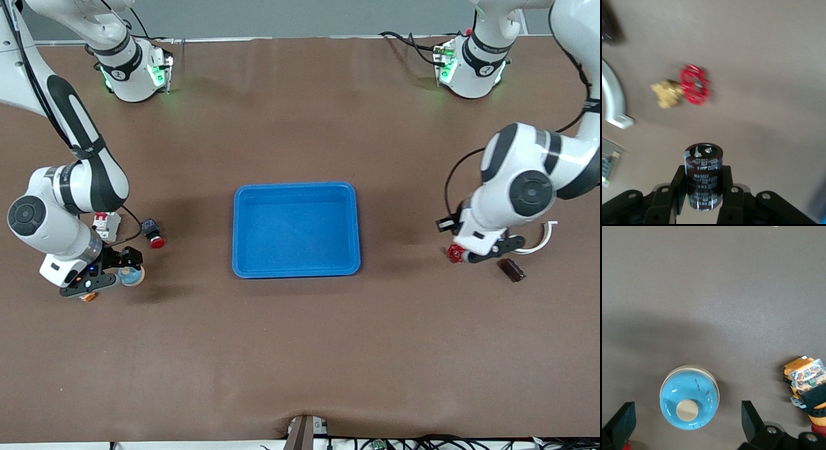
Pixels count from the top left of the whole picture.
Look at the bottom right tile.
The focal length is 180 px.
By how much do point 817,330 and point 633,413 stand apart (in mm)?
199

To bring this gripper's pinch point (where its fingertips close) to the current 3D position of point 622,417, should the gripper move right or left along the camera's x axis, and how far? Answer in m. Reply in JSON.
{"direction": "left", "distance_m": 0.040}

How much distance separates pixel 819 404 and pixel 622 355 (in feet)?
0.68

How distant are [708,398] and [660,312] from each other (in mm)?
103

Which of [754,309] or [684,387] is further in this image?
[754,309]

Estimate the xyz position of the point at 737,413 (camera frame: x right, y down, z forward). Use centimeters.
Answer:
(2.6, 8.5, 20.4)

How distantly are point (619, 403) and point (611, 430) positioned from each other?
0.329ft

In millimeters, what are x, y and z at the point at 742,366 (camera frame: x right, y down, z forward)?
(31, 31, 201)

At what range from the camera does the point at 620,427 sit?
0.12m

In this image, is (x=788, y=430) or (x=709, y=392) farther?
(x=788, y=430)

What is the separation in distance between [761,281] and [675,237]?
10.3 centimetres

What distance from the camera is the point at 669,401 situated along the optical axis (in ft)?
0.54

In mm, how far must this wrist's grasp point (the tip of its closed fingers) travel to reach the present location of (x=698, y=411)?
12

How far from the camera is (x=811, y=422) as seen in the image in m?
0.19

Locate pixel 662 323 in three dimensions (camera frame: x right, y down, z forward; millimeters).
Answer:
(-56, -16, 194)

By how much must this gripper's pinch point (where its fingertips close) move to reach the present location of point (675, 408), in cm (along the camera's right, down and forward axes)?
(-1.2, 0.4, 0.1)

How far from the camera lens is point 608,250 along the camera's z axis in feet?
0.61

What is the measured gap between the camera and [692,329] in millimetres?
196

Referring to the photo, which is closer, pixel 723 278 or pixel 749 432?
pixel 749 432

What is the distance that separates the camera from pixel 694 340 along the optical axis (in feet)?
0.65

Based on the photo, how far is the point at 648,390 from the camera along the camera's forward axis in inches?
7.78

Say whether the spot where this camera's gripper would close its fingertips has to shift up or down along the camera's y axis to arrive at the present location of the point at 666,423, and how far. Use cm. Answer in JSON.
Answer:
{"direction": "down", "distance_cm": 3.7}

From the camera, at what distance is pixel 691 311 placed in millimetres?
194

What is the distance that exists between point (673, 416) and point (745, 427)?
6.8cm

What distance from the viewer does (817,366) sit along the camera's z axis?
0.581 feet

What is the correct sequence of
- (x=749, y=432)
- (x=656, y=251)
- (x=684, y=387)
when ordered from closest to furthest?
(x=749, y=432) < (x=684, y=387) < (x=656, y=251)

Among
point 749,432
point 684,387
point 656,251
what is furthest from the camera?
point 656,251
